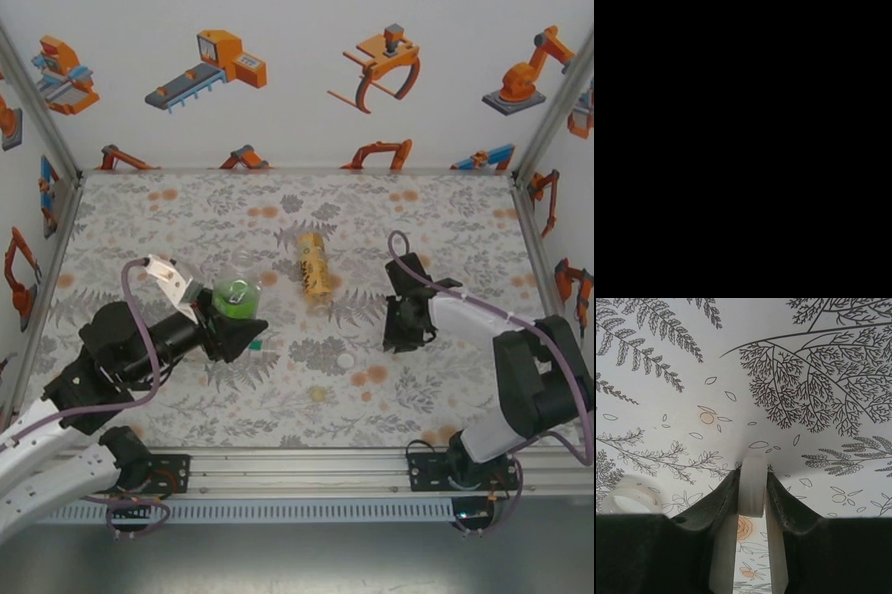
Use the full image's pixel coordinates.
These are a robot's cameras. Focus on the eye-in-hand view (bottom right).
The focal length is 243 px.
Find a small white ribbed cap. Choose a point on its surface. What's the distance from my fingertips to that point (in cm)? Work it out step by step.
Where the fingertips would meet: at (751, 476), depth ≈ 14.9 cm
Small white ribbed cap: at (754, 489), depth ≈ 13.6 cm
Ahead = object depth - fingertip depth = 13.6 - 14.9 = -1.3 cm
Right of the fingertips ≈ 0.2 cm
Down from the fingertips ≈ 0.6 cm
Straight-line distance = sqrt(ahead^2 + right^2 + down^2) = sqrt((-1.3)^2 + 0.2^2 + 0.6^2) = 1.4 cm
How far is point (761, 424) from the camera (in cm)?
12.8
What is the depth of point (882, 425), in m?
0.120
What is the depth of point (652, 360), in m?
0.116
